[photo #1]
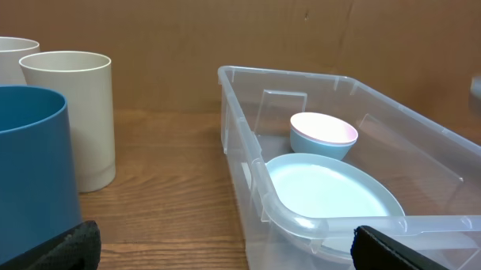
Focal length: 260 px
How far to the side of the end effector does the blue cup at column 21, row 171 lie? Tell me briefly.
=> Just about 14.6 cm left.
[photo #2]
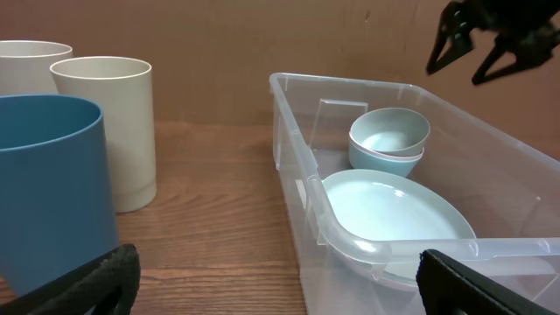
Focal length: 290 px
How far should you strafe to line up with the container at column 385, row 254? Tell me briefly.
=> 5.8 cm right.
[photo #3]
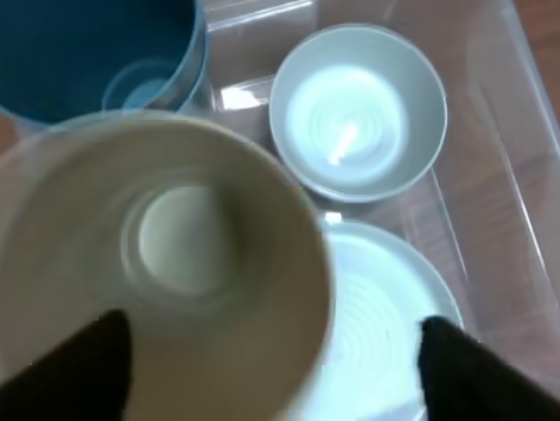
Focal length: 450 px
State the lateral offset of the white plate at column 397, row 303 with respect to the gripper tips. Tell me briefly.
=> About 8.9 cm right, I think.
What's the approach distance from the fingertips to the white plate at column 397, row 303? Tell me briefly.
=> Around 18.9 cm to go.
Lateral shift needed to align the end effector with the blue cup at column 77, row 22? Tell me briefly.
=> Roughly 9.8 cm left.
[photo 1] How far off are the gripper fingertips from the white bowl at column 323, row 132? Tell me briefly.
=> Approximately 38.9 cm.
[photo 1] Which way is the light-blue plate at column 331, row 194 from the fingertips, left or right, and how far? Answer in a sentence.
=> It's 15.0 cm right.
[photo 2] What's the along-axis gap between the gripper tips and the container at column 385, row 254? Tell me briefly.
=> Looks like 4.6 cm.
